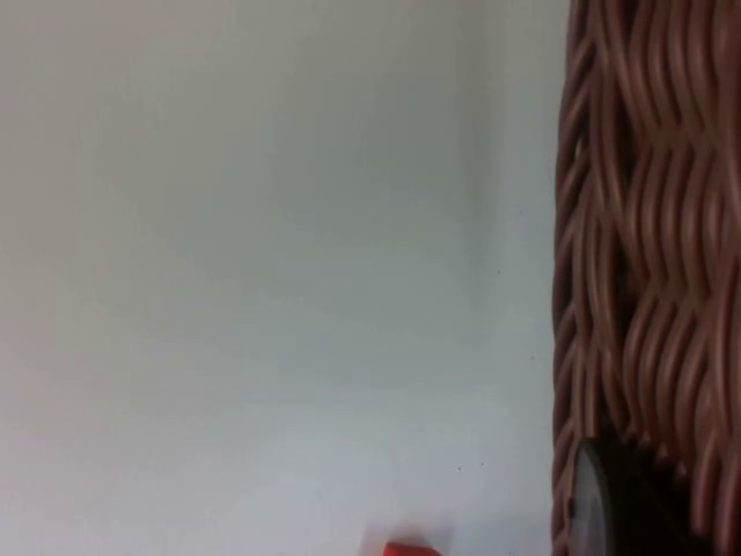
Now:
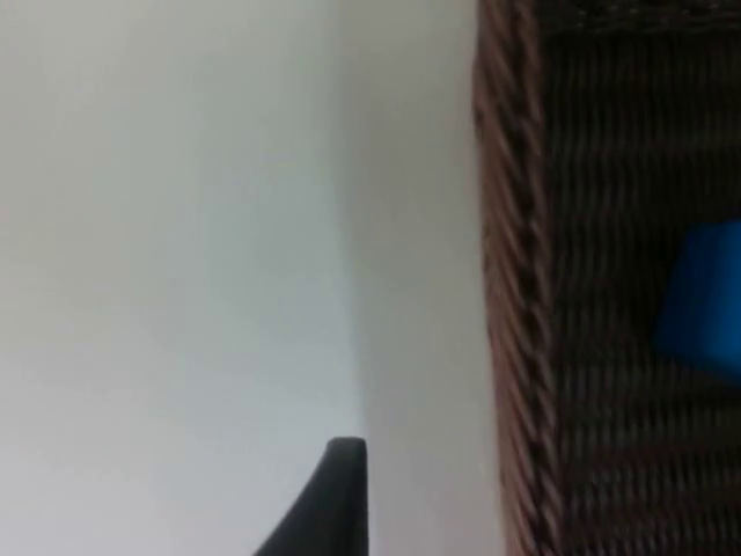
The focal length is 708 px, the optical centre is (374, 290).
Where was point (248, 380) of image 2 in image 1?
[310, 205]
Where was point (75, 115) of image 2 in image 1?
out of view
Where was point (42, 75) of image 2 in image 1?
out of view
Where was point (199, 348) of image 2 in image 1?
[280, 168]
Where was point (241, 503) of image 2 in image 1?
[284, 300]
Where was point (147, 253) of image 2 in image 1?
[258, 80]
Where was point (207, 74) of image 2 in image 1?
out of view
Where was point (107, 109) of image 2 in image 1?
out of view
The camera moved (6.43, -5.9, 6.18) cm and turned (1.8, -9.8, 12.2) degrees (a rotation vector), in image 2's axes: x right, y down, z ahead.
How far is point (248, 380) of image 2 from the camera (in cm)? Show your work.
Same point in image 1: (310, 205)
Lens distortion: small
Without the rotation = (310, 205) rotated by (-1.8, 9.8, -12.2) degrees = (416, 230)
Disparity in x = 416 - 248 = 168 px
Pixels from centre = 416 - 374 = 42 px
Depth = (focal length * move right - pixels from centre * move ahead) / disparity = (708 * 6.43 - 42 * 6.18) / 168 = (4552.44 - 259.56) / 168 = 4292.88 / 168 = 25.6 cm
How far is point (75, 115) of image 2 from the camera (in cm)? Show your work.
Same point in image 1: out of view, so can't triangulate
Depth by eye ~ 23.6 cm
